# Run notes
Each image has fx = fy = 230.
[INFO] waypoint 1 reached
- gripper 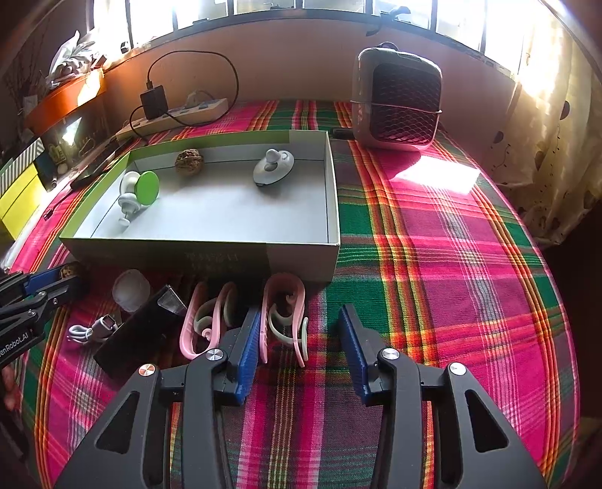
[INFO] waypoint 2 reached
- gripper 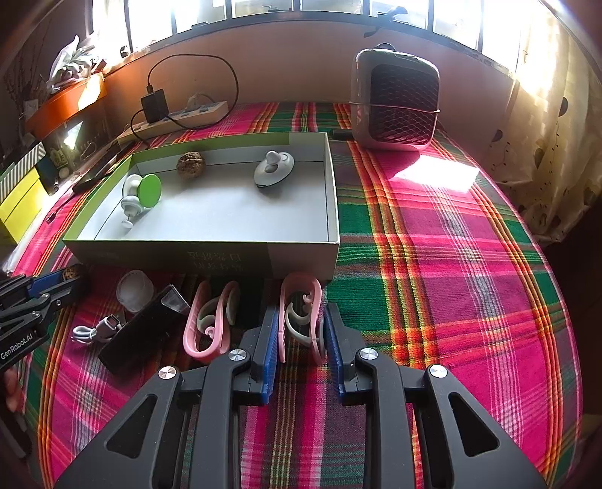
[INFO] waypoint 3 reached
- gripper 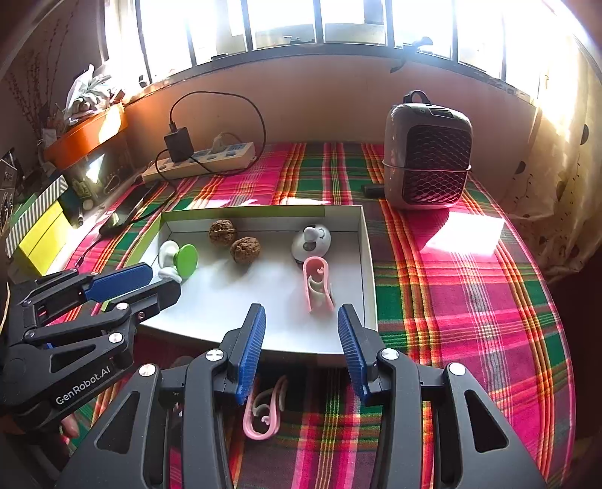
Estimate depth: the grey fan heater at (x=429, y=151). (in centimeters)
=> 20.3
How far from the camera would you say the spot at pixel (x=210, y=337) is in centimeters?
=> 17.5
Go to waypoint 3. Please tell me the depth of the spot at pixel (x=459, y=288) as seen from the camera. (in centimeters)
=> 18.4
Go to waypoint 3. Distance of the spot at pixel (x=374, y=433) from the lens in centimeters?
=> 11.4
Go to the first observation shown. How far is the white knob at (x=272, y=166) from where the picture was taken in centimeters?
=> 18.9
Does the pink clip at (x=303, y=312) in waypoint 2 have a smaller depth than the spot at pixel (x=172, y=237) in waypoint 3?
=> Yes.
